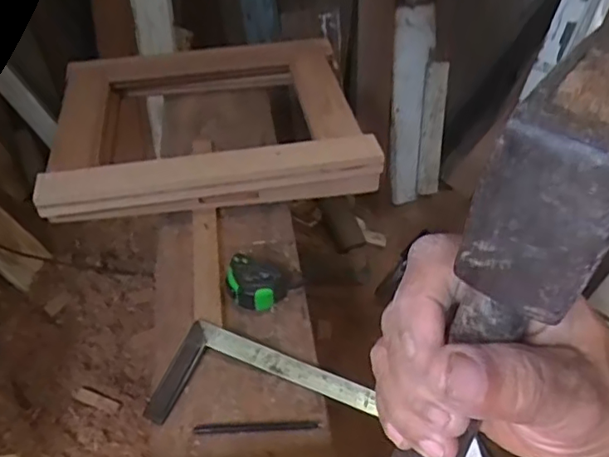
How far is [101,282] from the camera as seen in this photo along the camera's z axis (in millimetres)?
1468

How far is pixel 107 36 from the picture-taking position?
4.758ft

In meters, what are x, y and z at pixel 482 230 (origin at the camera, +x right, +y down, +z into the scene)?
(0.050, 0.001, 0.170)

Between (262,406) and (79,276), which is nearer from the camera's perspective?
(262,406)

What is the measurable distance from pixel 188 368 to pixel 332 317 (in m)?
0.968

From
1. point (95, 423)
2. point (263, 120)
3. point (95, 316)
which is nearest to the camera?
point (263, 120)

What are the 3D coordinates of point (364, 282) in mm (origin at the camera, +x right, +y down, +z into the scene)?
(172, 153, 1722)

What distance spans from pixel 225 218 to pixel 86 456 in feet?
2.048

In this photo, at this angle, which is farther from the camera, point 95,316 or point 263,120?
point 95,316

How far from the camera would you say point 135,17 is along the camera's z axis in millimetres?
1389

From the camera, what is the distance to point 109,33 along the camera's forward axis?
144.2 centimetres

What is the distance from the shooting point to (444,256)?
22.7 cm

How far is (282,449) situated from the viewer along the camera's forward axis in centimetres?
65.1

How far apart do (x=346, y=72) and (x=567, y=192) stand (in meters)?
1.464

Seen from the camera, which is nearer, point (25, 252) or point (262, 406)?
point (262, 406)

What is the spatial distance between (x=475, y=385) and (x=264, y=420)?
530 millimetres

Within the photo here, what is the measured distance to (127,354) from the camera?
136.2 cm

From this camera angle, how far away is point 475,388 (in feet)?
0.636

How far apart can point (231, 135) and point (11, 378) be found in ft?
2.457

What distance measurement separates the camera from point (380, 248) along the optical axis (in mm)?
1820

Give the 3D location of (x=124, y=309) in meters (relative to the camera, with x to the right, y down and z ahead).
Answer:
(-0.432, 0.194, 1.438)

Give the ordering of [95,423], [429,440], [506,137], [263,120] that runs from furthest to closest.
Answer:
[95,423] > [263,120] > [429,440] > [506,137]

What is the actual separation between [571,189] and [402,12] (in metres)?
1.571
